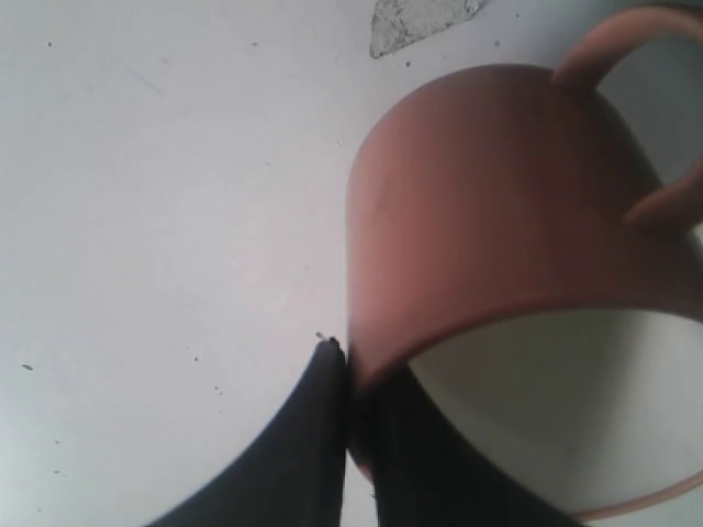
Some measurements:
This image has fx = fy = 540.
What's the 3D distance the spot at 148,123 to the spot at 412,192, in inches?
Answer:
6.1 in
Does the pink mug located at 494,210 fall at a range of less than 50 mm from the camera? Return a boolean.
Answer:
false
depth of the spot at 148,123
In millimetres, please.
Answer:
225 mm
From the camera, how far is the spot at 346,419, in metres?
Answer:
0.097 m
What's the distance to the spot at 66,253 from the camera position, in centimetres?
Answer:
23.9 cm
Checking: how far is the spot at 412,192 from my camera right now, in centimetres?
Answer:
10.8 cm
